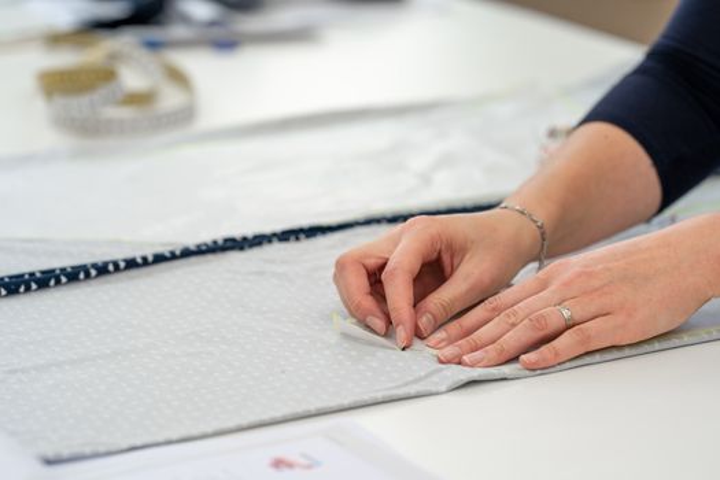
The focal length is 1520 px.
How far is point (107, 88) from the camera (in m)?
1.365
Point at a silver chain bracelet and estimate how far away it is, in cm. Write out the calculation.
Position in the image: (536, 225)
Edge pixels: (504, 202), (546, 255)
Apparent size = sqrt((546 - 504)**2 + (255 - 202)**2) = 68 px
Actual size ~ 4.5 cm
Distance from the camera = focal length * actual size / apparent size = 1520 * 4.5 / 68 = 100.6 cm
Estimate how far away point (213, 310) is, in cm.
95.0
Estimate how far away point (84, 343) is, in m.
0.910
